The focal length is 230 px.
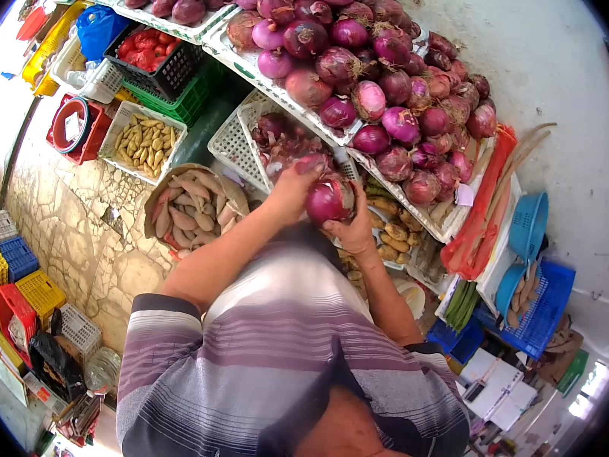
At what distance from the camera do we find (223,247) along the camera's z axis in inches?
14.40

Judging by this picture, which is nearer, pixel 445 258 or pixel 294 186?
pixel 294 186

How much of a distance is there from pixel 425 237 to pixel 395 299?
976 millimetres

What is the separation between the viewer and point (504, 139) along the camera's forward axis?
631mm

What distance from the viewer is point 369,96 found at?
44.5cm

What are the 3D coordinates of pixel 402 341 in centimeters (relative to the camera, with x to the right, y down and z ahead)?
(19.8, 22.7, 40.0)

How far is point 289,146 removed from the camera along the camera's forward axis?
2.762 feet

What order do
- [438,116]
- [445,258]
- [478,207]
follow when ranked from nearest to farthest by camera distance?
1. [438,116]
2. [478,207]
3. [445,258]

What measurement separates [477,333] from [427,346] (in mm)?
2096

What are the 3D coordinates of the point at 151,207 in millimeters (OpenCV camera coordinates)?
(-656, -86, 848)

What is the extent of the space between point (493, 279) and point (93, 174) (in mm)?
2339

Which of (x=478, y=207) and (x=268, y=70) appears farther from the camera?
(x=478, y=207)

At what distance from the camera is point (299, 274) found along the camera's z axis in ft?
1.15

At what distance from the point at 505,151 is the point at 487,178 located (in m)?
0.18

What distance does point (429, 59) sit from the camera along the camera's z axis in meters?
0.51

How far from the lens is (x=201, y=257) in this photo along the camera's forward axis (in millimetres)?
349

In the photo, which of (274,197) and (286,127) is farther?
(286,127)

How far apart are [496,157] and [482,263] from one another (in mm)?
437

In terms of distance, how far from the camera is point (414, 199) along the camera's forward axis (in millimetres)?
558

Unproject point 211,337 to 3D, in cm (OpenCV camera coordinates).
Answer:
(-10.1, 12.1, 22.4)

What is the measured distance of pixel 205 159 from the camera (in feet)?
3.62

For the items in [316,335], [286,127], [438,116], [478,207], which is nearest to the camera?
[316,335]

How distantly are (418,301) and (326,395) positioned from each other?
1.43 metres
